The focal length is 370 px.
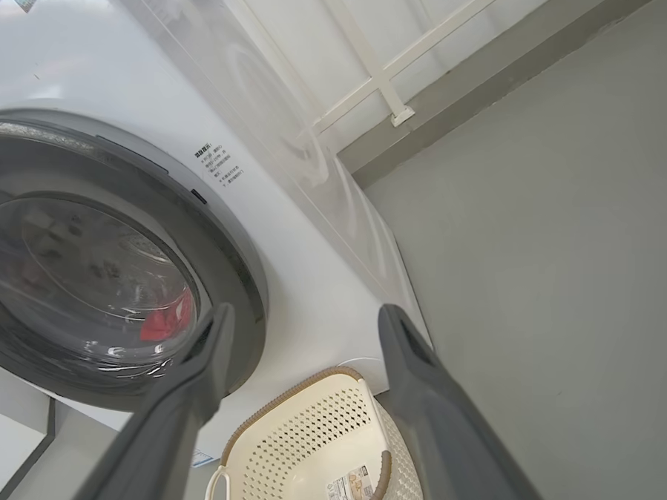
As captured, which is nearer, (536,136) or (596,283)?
(596,283)

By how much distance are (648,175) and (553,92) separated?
395 millimetres

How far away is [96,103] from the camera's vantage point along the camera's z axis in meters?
0.336

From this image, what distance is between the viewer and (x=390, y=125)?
1.172 meters

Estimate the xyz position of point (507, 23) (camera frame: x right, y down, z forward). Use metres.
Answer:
(0.516, -0.677, 1.126)

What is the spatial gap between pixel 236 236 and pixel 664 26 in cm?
102.9

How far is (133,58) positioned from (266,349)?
41.1cm

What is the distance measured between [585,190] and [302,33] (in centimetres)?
82.8

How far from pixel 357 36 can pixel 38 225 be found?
96.6cm

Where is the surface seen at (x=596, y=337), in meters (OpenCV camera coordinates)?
(0.341, 0.115, 0.500)

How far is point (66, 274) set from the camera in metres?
0.529

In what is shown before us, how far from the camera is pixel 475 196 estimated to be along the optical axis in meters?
0.837

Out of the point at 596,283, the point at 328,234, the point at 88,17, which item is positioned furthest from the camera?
the point at 596,283

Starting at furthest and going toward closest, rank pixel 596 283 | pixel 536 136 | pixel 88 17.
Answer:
pixel 536 136 > pixel 596 283 > pixel 88 17

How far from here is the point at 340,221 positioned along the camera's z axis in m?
0.524

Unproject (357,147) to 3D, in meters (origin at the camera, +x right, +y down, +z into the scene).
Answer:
(0.077, -0.336, 1.203)

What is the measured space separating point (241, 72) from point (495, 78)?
805 mm

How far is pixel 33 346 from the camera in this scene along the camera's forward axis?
510 mm

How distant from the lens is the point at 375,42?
1.113m

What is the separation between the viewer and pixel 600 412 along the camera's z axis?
44.4 centimetres

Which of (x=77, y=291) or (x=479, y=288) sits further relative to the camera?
(x=479, y=288)

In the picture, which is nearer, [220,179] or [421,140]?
[220,179]

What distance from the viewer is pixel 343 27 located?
3.352 ft
